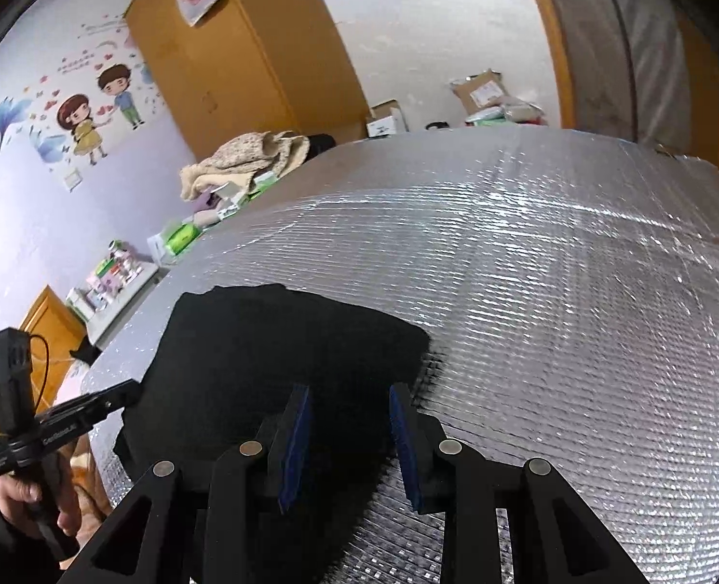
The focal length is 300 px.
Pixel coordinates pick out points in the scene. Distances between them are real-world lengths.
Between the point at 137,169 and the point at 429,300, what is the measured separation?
167.3 centimetres

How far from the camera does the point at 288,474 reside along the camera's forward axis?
0.065m

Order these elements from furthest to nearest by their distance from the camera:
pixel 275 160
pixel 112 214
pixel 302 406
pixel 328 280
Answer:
pixel 112 214
pixel 275 160
pixel 328 280
pixel 302 406

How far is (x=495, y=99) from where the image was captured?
0.909 metres

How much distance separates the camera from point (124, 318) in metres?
0.858

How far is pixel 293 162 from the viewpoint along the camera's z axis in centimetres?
86.3

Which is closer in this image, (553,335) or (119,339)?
(553,335)

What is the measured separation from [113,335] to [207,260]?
0.829 meters

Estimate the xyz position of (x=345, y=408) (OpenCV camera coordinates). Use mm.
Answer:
(-6, 55, 133)

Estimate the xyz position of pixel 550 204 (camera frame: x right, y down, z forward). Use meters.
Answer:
(0.185, -0.089, 0.238)

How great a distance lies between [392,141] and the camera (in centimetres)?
53.6

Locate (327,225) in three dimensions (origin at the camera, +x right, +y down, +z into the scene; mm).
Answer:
(-36, -76, 335)

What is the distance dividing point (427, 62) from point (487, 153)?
3.643 feet

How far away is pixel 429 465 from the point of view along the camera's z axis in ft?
0.221

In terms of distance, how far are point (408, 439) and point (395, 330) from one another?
0.088 meters

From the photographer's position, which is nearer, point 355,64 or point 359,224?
point 359,224

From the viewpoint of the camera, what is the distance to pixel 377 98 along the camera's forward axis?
4.303 ft

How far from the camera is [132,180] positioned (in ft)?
3.738

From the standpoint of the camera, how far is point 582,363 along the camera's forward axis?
0.421ft

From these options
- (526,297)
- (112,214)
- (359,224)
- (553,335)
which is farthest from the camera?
(112,214)

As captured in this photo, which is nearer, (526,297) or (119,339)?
(526,297)

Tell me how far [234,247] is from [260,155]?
1.854ft

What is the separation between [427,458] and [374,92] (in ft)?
5.357
